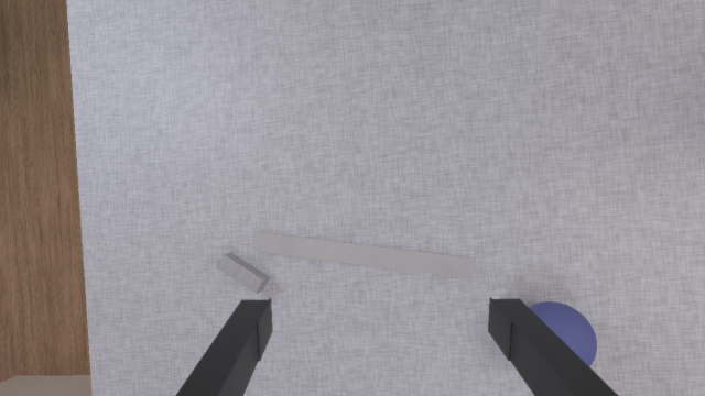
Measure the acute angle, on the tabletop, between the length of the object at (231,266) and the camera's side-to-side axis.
30 deg
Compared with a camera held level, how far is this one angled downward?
81 deg
